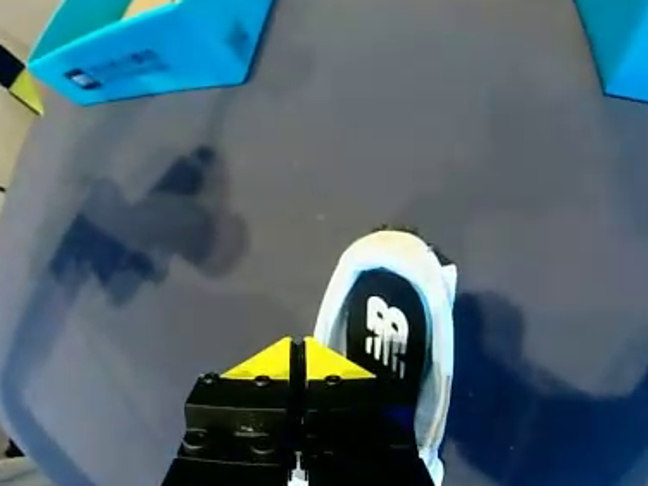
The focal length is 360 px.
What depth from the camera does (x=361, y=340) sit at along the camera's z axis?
241 millimetres

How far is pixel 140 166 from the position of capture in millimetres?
419

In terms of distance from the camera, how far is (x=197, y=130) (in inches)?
15.76

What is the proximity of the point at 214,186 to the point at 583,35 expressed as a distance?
1.503 feet

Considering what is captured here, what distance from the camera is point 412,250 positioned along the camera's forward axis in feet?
0.651

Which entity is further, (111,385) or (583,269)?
(111,385)

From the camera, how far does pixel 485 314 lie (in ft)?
0.900

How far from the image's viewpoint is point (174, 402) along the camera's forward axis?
336mm

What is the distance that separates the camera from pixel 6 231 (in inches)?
20.52

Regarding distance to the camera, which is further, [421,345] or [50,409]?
[50,409]

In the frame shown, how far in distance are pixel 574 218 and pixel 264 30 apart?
0.416 metres

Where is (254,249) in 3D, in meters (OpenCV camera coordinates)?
(-0.067, 0.006, 0.345)

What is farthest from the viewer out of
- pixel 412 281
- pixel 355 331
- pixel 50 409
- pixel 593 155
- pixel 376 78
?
pixel 50 409

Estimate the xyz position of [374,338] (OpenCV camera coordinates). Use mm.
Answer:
(34, 64, 237)

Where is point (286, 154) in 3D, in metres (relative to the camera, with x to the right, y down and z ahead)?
(-0.037, -0.089, 0.357)

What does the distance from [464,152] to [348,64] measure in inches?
6.25

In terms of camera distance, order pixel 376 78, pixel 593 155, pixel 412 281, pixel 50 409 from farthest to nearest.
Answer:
pixel 50 409, pixel 376 78, pixel 593 155, pixel 412 281

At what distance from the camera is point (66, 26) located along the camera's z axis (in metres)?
0.424

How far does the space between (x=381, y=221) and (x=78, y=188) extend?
0.449 m

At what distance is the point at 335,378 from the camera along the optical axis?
0.092 meters

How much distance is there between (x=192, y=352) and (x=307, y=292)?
0.455 ft

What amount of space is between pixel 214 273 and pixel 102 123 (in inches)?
13.41

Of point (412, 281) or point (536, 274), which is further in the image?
point (536, 274)
